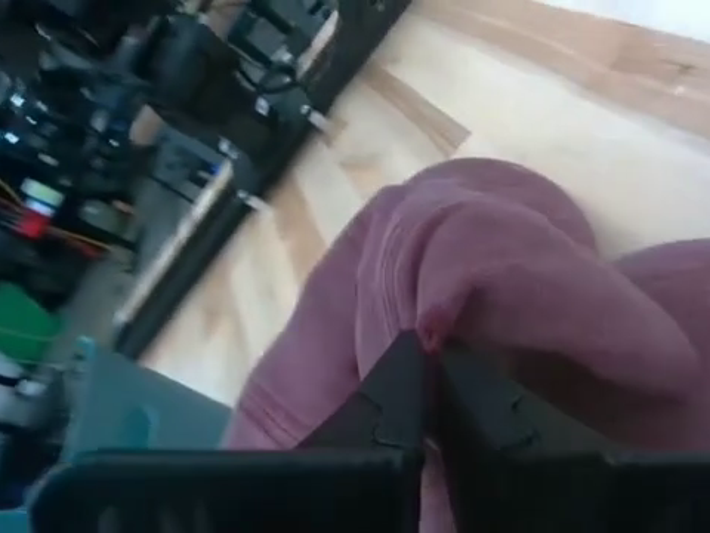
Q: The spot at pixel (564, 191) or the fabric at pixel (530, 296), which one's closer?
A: The fabric at pixel (530, 296)
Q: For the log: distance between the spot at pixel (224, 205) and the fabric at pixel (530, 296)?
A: About 48.0 cm
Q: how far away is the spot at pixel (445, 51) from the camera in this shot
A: About 36.0 cm
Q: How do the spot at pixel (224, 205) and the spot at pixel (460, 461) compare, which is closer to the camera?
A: The spot at pixel (460, 461)
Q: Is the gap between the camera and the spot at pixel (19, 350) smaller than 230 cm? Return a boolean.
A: False
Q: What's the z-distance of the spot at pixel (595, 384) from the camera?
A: About 11.3 cm
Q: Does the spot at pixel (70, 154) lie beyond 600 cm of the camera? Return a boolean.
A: False
